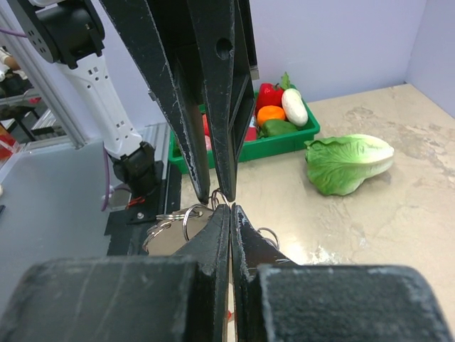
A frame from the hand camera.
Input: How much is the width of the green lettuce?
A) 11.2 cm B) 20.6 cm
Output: A) 11.2 cm
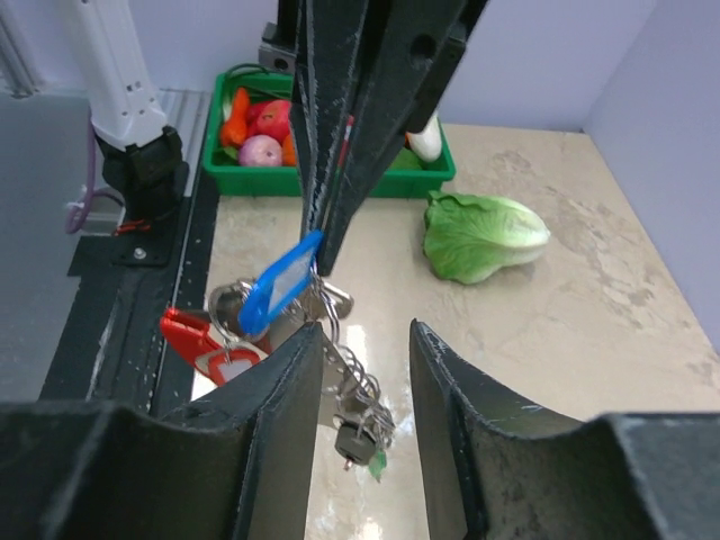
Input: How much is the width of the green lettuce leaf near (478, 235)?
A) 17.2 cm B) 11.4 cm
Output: B) 11.4 cm
